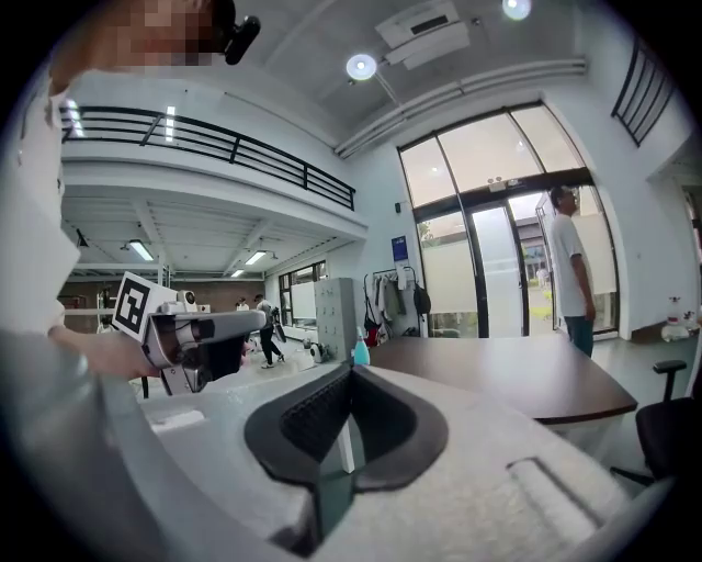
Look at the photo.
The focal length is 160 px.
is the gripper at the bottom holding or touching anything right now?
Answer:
no, it doesn't seem to be holding or touching anything.
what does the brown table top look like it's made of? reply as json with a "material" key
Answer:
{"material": "wood or wood-look laminate"}
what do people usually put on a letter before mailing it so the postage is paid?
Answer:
a stamp
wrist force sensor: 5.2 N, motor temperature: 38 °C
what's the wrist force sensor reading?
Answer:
the wrist force sensor reads 5.2 N.
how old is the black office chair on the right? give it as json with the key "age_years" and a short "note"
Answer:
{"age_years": null, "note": "can't tell the chair's age from a photo"}
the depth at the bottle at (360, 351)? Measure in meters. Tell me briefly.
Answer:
Around 0.83 m.
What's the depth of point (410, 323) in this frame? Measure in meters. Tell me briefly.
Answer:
2.81 m.
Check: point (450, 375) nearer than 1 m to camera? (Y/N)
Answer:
Y
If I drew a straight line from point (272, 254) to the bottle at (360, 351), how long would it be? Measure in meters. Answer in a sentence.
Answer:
I'd say 3.50 m.
